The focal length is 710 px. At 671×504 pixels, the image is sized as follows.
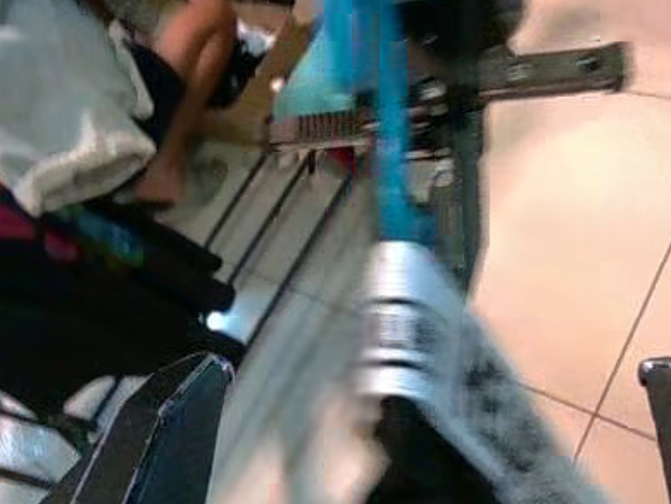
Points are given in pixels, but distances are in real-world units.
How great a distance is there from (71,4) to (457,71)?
2.683 feet

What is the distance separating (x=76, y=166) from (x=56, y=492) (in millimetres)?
709

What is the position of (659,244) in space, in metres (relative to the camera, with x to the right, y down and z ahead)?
(0.506, -0.012, 1.061)

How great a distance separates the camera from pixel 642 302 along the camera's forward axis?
3.387 feet

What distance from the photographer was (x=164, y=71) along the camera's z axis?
1.048 meters

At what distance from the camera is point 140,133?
0.852m

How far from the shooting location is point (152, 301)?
3.142ft

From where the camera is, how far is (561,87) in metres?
0.190

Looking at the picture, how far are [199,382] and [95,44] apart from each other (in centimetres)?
87.6

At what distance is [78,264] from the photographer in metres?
0.889

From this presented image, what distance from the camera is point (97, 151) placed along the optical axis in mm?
765

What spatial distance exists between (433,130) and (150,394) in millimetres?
131

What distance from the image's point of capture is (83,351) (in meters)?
0.844

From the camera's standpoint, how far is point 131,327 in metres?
0.915

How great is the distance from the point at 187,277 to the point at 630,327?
65.9 centimetres

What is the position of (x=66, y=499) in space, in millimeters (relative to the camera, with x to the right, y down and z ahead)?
(-29, 26, 75)

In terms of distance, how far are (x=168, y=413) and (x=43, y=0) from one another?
0.852 metres

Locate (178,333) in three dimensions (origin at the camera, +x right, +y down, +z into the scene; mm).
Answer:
(-217, 115, 979)
